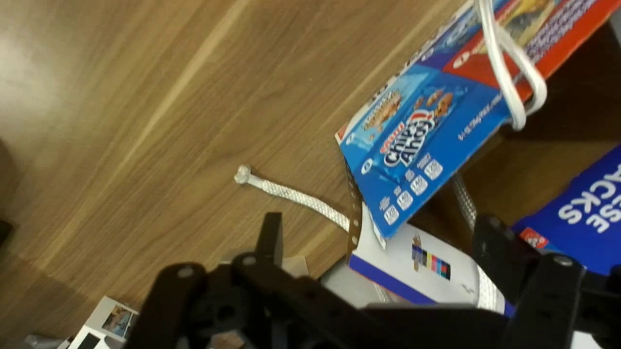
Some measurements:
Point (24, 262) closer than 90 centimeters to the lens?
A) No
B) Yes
B
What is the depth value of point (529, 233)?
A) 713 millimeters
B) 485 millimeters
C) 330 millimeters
C
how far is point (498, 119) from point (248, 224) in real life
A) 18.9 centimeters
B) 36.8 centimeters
B
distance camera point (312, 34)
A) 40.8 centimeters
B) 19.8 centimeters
A
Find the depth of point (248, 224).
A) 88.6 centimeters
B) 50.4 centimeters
B
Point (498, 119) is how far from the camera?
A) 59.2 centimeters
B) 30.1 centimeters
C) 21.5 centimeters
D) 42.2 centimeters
C
